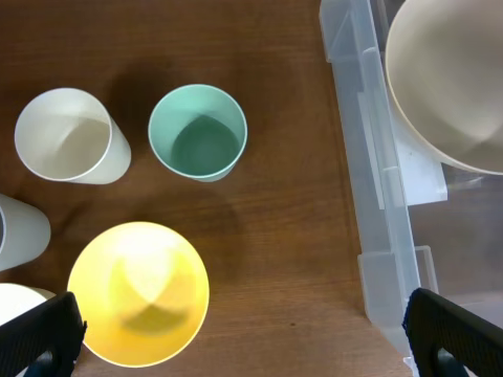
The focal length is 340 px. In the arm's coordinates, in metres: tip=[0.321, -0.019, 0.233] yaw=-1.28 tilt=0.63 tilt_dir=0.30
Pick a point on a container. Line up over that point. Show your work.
Container: at (482, 246)
Where the gripper would land: (247, 265)
Gap right in the picture ≈ 0.235 m
Gap up in the picture ≈ 0.019 m
Picture right, in the arm's axes = (cos(yaw), sin(yaw)) = (cos(-1.28), sin(-1.28)) = (0.287, -0.958)
Picture up, in the arm's axes = (-sin(yaw), cos(yaw)) = (0.958, 0.287)
Move = gap right * picture right + gap up * picture up = 0.235 * (0.287, -0.958) + 0.019 * (0.958, 0.287) = (0.086, -0.220) m
New position = tip + move = (0.321, -0.019) + (0.086, -0.220) = (0.407, -0.239) m
Distance to move = sqrt(0.086^2 + (-0.220)^2) = 0.236 m
Lined up to begin with (within 0.02 m)? 0.236 >= 0.02, so no
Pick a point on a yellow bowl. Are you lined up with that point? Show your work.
Yellow bowl: at (137, 278)
Where the gripper would land: (247, 265)
Gap right in the picture ≈ -0.107 m
Gap up in the picture ≈ -0.013 m
Picture right, in the arm's axes = (cos(yaw), sin(yaw)) = (cos(-1.28), sin(-1.28)) = (0.287, -0.958)
Picture up, in the arm's axes = (-sin(yaw), cos(yaw)) = (0.958, 0.287)
Move = gap right * picture right + gap up * picture up = -0.107 * (0.287, -0.958) + (-0.013) * (0.958, 0.287) = (-0.043, 0.099) m
New position = tip + move = (0.321, -0.019) + (-0.043, 0.099) = (0.278, 0.080) m
Distance to move = sqrt((-0.043)^2 + 0.099^2) = 0.108 m
Lined up (within 0.02 m)? 0.108 >= 0.02, so no
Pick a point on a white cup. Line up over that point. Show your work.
White cup: at (72, 147)
Where the gripper would land: (247, 265)
Gap right in the picture ≈ -0.172 m
Gap up in the picture ≈ 0.113 m
Picture right, in the arm's axes = (cos(yaw), sin(yaw)) = (cos(-1.28), sin(-1.28)) = (0.287, -0.958)
Picture up, in the arm's axes = (-sin(yaw), cos(yaw)) = (0.958, 0.287)
Move = gap right * picture right + gap up * picture up = -0.172 * (0.287, -0.958) + 0.113 * (0.958, 0.287) = (0.059, 0.197) m
New position = tip + move = (0.321, -0.019) + (0.059, 0.197) = (0.380, 0.178) m
Distance to move = sqrt(0.059^2 + 0.197^2) = 0.206 m
Lined up to begin with (within 0.02 m)? 0.206 >= 0.02, so no
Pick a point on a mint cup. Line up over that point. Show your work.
Mint cup: at (198, 132)
Where the gripper would land: (247, 265)
Gap right in the picture ≈ -0.052 m
Gap up in the picture ≈ 0.134 m
Picture right, in the arm's axes = (cos(yaw), sin(yaw)) = (cos(-1.28), sin(-1.28)) = (0.287, -0.958)
Picture up, in the arm's axes = (-sin(yaw), cos(yaw)) = (0.958, 0.287)
Move = gap right * picture right + gap up * picture up = -0.052 * (0.287, -0.958) + 0.134 * (0.958, 0.287) = (0.113, 0.088) m
New position = tip + move = (0.321, -0.019) + (0.113, 0.088) = (0.434, 0.069) m
Distance to move = sqrt(0.113^2 + 0.088^2) = 0.143 m
Lined up to begin with (within 0.02 m)? 0.143 >= 0.02, so no
